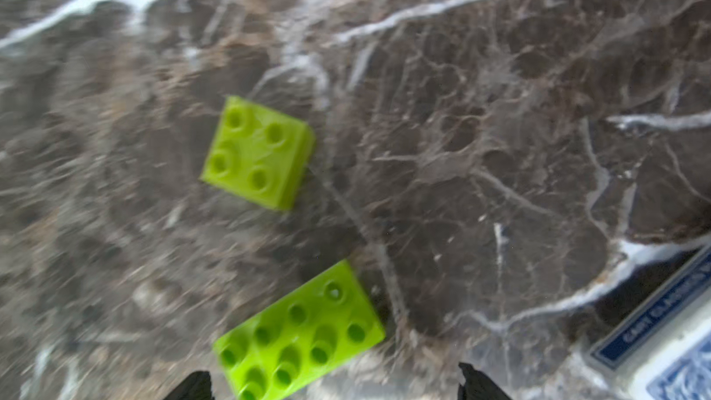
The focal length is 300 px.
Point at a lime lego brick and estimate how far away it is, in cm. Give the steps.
Position in the image: (320, 326)
Edges: (228, 380), (367, 297)
Apparent size = √((367 - 228)² + (380 - 297)²) = 162 px
Real size ≈ 6.3 cm
Distance from the camera = focal length · real size / apparent size = 300 · 6.3 / 162 = 11.7 cm
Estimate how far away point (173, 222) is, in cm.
13.5
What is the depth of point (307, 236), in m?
0.126
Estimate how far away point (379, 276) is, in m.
0.122
